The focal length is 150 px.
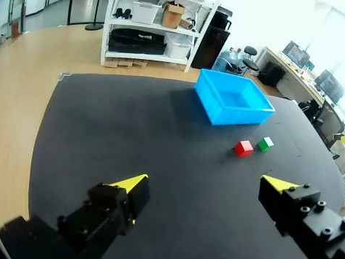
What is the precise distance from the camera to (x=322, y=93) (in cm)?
162.5

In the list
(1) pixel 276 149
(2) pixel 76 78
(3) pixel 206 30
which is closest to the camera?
(2) pixel 76 78

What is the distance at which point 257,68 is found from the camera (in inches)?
78.64

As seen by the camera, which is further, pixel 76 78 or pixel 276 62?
pixel 276 62

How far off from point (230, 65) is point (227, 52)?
0.209 m

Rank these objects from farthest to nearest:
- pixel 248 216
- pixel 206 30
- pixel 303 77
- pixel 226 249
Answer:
1. pixel 303 77
2. pixel 206 30
3. pixel 248 216
4. pixel 226 249

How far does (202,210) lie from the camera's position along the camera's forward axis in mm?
243

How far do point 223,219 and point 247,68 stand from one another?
8.281 feet

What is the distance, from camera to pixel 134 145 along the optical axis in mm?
299

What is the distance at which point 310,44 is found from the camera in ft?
6.198

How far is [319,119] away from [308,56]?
4.960ft

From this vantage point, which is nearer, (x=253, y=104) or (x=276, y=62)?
(x=253, y=104)

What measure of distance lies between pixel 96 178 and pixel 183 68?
1.990 metres

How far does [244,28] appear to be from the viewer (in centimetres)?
184.6

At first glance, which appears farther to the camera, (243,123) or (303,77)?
(303,77)

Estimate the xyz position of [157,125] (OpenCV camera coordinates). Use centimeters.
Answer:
(-3.3, -1.0, 34.8)

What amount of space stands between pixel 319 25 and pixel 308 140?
3.532 meters

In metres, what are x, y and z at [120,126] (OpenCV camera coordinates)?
(-0.112, -0.005, 0.313)

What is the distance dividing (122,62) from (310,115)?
8.548 ft

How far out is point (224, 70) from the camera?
2.065 metres

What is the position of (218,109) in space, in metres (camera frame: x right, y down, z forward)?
(0.111, -0.050, 0.360)

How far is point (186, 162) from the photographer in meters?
0.303

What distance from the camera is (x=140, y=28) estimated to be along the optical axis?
1.669m
